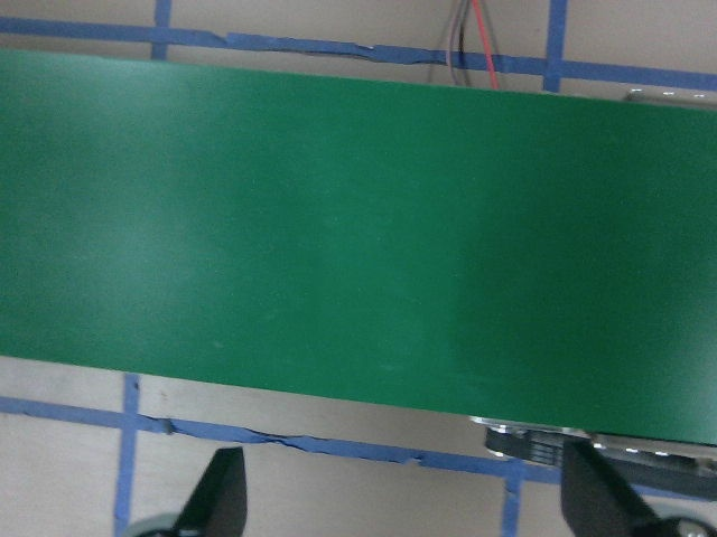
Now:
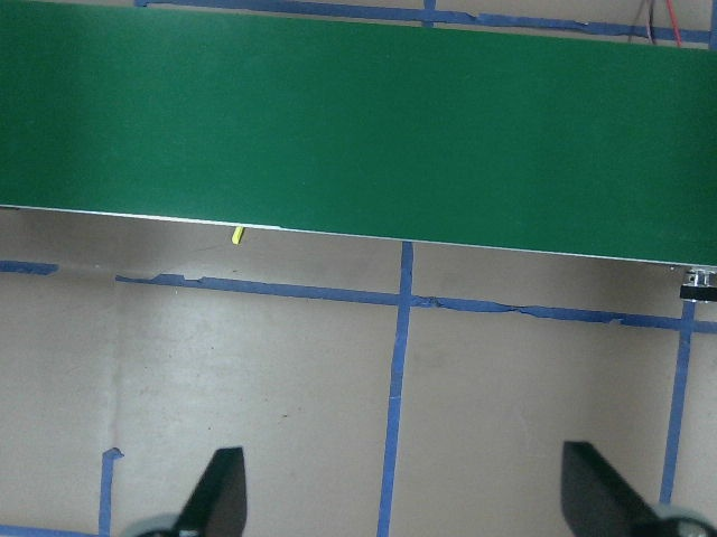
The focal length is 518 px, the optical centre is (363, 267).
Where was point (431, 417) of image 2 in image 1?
out of view
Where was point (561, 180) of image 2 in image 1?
[270, 285]
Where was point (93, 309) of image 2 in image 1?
out of view
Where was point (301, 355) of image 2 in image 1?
out of view
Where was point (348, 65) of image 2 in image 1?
out of view
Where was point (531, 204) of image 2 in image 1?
[226, 319]
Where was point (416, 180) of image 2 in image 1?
[61, 281]
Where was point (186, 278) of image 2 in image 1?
out of view
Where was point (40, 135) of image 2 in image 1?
out of view
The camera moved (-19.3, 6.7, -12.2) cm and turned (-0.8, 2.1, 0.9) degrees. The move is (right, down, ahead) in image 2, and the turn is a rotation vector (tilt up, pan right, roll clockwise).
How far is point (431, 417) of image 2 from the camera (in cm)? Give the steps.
Match in image 1: out of view, so can't triangulate
Depth by eye ≈ 44.8 cm
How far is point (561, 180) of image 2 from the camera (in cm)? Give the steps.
Match in image 1: (270, 285)
Lens distortion: small
Corrected for the turn = (270, 285) rotated by (0.8, -2.1, -0.9) degrees = (251, 279)
Parallax in x = 251 - 561 = -310 px
Pixels from centre = 251 - 363 = -112 px
Depth = (focal length * move right - pixels from centre * move ahead) / parallax = (518 * (-19.3) - (-112) * (-12.2)) / (-310) = (-9997.4 - 1366.4) / (-310) = -11363.8 / (-310) = 36.7 cm
